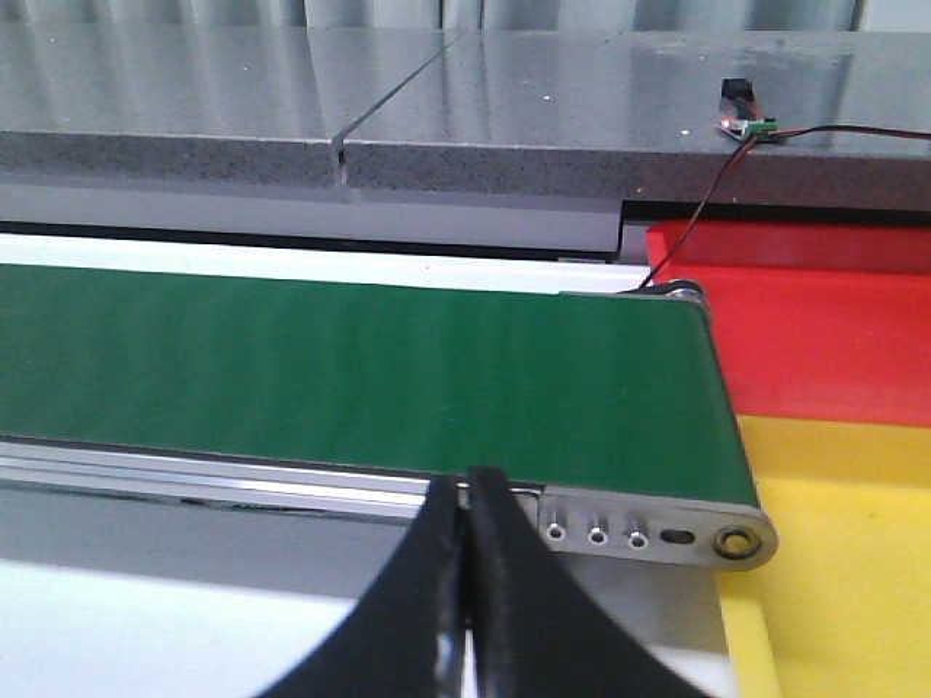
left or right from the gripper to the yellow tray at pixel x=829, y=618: Right
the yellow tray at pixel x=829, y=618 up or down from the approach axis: Down
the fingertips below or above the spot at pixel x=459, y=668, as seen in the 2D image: Above
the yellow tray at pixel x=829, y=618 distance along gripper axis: 12.2 centimetres
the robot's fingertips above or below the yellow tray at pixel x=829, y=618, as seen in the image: Above
